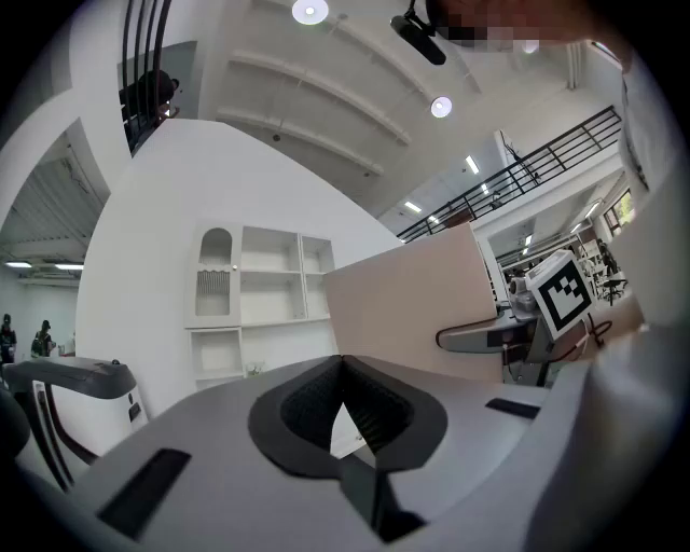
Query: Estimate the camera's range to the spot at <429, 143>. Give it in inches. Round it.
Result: ~148 inches
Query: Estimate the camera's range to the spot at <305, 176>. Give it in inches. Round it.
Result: ~67 inches
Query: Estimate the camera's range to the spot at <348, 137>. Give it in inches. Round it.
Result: ~146 inches
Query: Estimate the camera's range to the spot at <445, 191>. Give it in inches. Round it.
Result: ~195 inches
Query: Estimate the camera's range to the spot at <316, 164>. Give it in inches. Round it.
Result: ~159 inches
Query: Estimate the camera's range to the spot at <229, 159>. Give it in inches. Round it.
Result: ~47 inches
